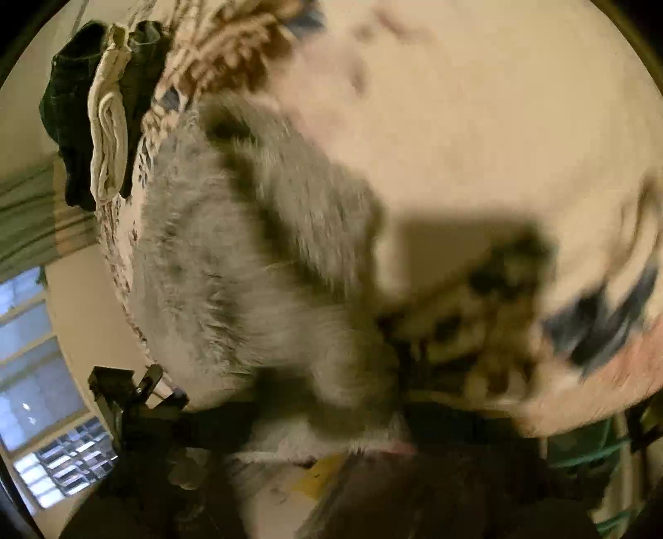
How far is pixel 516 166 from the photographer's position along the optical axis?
0.079m

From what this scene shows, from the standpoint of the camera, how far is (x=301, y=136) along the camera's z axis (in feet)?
0.392

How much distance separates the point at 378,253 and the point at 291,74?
11.4 centimetres

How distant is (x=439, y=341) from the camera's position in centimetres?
13.8

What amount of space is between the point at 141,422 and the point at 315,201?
24.1 centimetres

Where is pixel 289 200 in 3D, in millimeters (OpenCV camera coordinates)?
(-22, -45, 135)

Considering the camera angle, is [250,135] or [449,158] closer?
[449,158]

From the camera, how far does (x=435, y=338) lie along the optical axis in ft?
0.453

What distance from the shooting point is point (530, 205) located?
0.083 m

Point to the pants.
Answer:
[257,257]

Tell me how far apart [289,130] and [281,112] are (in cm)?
1.3

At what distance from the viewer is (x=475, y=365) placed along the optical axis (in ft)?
0.430

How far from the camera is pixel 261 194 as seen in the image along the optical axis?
0.137 m

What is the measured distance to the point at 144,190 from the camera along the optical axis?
22.5 cm

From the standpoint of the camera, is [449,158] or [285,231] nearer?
[449,158]

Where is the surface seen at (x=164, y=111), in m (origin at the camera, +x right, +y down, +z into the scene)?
(-0.159, -0.163, 0.163)

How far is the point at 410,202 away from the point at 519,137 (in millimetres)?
63

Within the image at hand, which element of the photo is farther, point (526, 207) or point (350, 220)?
point (350, 220)
